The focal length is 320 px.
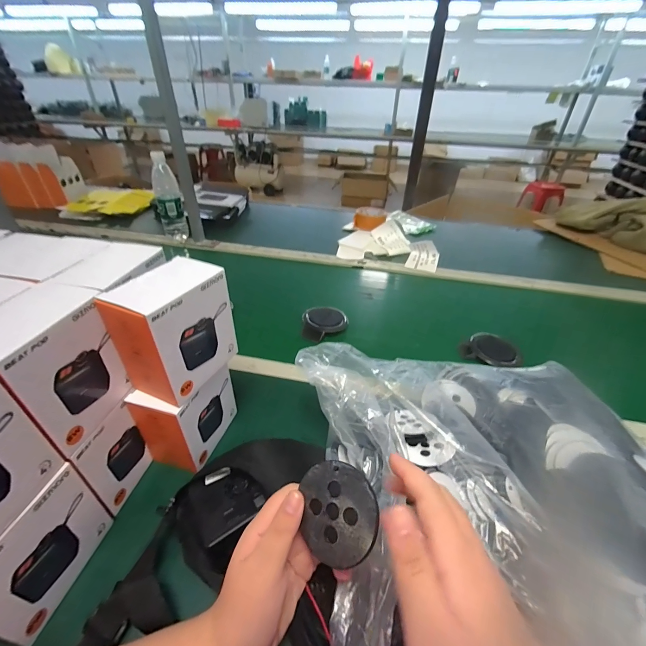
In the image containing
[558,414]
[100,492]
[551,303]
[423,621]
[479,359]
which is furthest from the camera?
[479,359]

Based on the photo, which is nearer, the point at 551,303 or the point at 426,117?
the point at 551,303

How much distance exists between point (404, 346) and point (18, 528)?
1.08m

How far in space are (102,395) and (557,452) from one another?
459mm

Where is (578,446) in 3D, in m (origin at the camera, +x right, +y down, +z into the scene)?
(0.263, 0.128, 0.326)

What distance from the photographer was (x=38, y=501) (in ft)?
0.81

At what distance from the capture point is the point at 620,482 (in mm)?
297

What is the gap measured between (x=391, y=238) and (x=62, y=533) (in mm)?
914

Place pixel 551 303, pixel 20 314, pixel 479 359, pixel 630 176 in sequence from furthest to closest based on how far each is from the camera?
1. pixel 630 176
2. pixel 479 359
3. pixel 551 303
4. pixel 20 314

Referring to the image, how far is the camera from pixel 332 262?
0.87 metres

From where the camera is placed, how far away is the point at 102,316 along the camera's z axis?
279 mm

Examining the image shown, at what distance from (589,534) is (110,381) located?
0.45 meters

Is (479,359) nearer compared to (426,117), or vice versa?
(479,359)

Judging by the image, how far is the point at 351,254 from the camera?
895mm

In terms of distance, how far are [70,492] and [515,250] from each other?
129.6 cm

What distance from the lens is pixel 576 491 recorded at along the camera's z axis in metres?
0.30

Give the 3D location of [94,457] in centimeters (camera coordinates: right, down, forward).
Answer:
(-21.5, 12.7, 29.8)

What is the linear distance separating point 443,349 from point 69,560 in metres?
1.08

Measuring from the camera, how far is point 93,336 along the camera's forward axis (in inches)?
10.94

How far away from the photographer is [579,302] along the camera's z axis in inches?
32.63

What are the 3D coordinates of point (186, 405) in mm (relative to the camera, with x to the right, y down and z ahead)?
(-141, 85, 325)

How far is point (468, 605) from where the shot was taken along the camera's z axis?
0.482ft

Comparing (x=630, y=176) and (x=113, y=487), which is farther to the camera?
(x=630, y=176)
